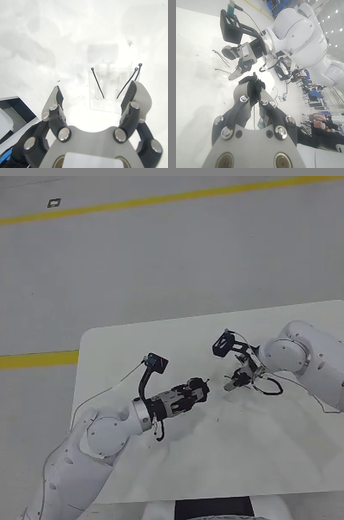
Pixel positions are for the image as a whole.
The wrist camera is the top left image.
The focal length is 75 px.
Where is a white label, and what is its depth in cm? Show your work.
Position in the image: (90, 166)
Endpoints: (62, 163), (123, 163)
Span in pixels = 123 - 62 = 61 px
True span ≈ 3.8 cm
Depth = focal length × true span / span in pixels = 75 × 3.8 / 61 = 4.7 cm
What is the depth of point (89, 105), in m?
0.22
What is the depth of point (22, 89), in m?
0.27
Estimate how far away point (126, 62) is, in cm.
16.2
